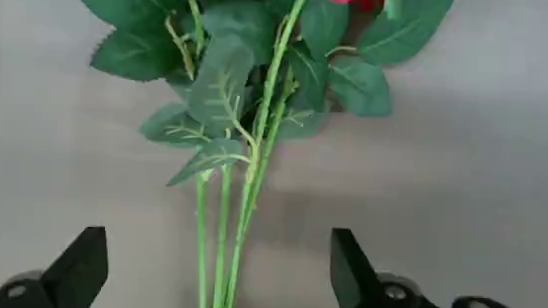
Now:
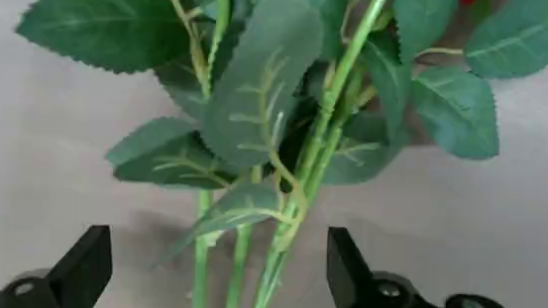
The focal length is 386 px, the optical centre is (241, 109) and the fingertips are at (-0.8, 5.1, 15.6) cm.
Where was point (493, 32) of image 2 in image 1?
[373, 35]
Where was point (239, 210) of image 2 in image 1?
[218, 155]
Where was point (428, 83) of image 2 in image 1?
[338, 70]
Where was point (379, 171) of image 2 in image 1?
[321, 131]
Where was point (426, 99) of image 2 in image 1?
[335, 81]
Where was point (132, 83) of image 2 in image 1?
[152, 86]
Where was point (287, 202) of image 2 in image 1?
[251, 151]
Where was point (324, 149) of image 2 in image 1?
[274, 116]
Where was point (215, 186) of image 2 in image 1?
[204, 142]
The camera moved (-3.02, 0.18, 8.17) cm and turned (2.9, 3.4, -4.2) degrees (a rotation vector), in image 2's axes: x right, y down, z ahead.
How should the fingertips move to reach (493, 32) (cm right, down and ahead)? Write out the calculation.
In image 1: (373, 35)
Lens distortion: small
Corrected for the turn = (373, 35) rotated by (-2.9, -3.4, 4.2) degrees = (351, 65)
Disparity in x = 351 - 493 = -142 px
Pixels from centre = 351 - 241 = 110 px
Depth = (focal length * move right - pixels from centre * move ahead) / disparity = (386 * (-3.02) - 110 * 8.17) / (-142) = (-1165.72 - 898.7) / (-142) = -2064.42 / (-142) = 14.5 cm
Right of the camera = (x - centre x) * depth / focal length = (493 - 241) * 14.5 / 386 = 9.5 cm
Down from the camera = (y - centre y) * depth / focal length = (32 - 109) * 14.5 / 386 = -2.9 cm
Offset = (right, down, depth) - fingertips = (9.5, -2.9, 14.5) - (-0.8, 5.1, 15.6) = (10.3, -8.0, -1.1) cm
Is that point where the fingertips would close? no
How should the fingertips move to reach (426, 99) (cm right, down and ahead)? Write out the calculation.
In image 1: (335, 81)
Lens distortion: small
Corrected for the turn = (335, 81) rotated by (-2.9, -3.4, 4.2) degrees = (312, 107)
Disparity in x = 312 - 426 = -114 px
Pixels from centre = 312 - 241 = 71 px
Depth = (focal length * move right - pixels from centre * move ahead) / disparity = (386 * (-3.02) - 71 * 8.17) / (-114) = (-1165.72 - 580.07) / (-114) = -1745.79 / (-114) = 15.3 cm
Right of the camera = (x - centre x) * depth / focal length = (426 - 241) * 15.3 / 386 = 7.3 cm
Down from the camera = (y - centre y) * depth / focal length = (99 - 109) * 15.3 / 386 = -0.4 cm
Offset = (right, down, depth) - fingertips = (7.3, -0.4, 15.3) - (-0.8, 5.1, 15.6) = (8.1, -5.5, -0.3) cm
Is that point where the fingertips would close? no
